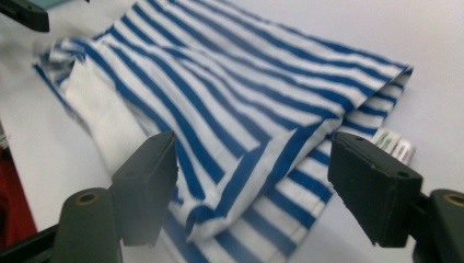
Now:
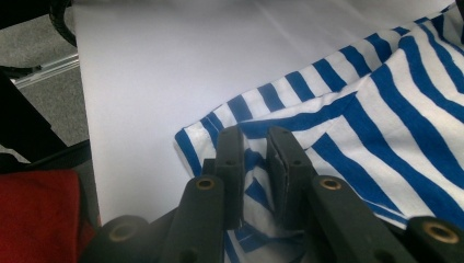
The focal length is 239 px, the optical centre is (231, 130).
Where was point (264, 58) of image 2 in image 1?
[86, 34]
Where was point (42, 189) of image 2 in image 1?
out of view
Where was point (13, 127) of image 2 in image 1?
out of view
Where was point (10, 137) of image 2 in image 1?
out of view
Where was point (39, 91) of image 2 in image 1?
out of view
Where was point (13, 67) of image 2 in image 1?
out of view
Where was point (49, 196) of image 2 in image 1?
out of view
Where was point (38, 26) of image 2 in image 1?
out of view
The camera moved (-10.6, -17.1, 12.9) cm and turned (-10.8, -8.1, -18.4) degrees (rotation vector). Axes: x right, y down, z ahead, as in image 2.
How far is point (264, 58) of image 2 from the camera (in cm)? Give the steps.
In image 1: (86, 34)
Lens distortion: small
Corrected for the turn = (86, 34) rotated by (10.8, 8.1, 18.4) degrees = (160, -53)
Disparity in y = -53 - 58 = -111 px
Pixels from centre = -53 - 130 = -183 px
Depth = (focal length * move down - pixels from centre * move ahead) / disparity = (239 * (-17.1) - (-183) * 12.9) / (-111) = (-4086.9 - (-2360.7)) / (-111) = -1726.2 / (-111) = 15.6 cm
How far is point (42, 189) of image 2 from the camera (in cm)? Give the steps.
In image 1: out of view, so can't triangulate
Estimated depth: about 19.8 cm
